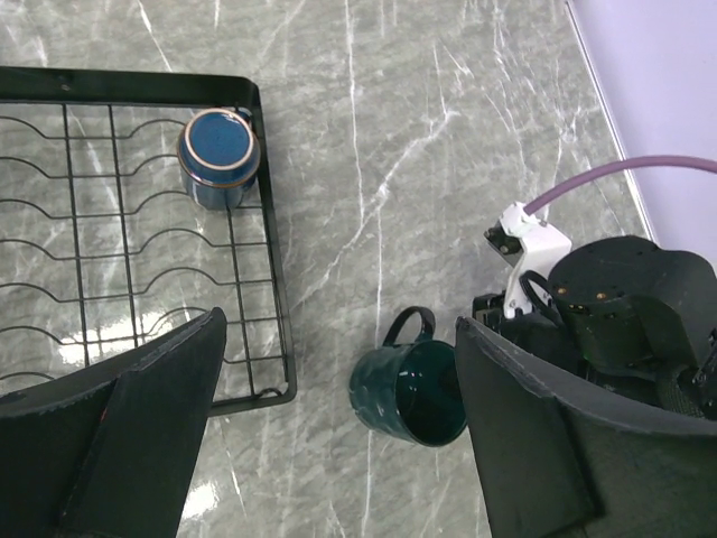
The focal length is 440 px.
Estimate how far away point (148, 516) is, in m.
0.097
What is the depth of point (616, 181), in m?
0.605
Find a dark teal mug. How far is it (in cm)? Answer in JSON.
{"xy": [389, 397], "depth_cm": 36.6}
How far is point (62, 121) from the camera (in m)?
0.396
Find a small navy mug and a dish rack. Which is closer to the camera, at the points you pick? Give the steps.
Small navy mug: at (217, 146), depth ~ 33.2 cm
Dish rack: at (113, 258), depth ~ 39.3 cm
Compare the depths: 33.2 < 39.3
Closer: small navy mug
